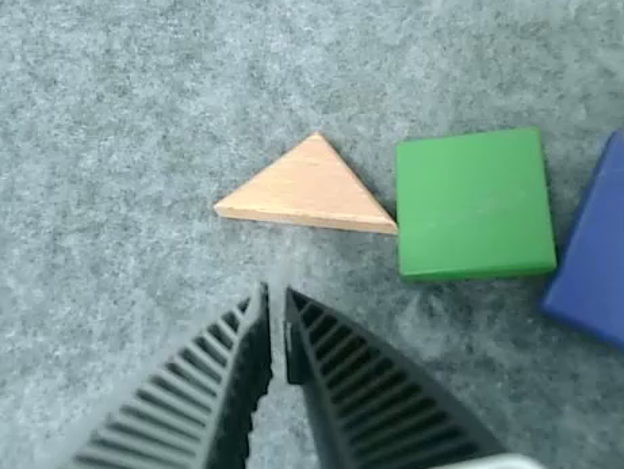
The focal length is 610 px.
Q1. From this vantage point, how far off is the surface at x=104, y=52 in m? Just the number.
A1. 0.194

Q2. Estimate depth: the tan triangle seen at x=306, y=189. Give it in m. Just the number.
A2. 0.167

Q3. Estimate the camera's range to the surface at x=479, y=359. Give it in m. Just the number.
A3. 0.161

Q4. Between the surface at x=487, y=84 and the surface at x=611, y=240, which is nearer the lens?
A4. surface at x=611, y=240

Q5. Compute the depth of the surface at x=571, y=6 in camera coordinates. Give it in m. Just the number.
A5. 0.173

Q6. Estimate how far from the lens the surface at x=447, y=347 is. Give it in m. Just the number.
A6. 0.163

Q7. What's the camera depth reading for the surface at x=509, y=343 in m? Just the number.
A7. 0.161

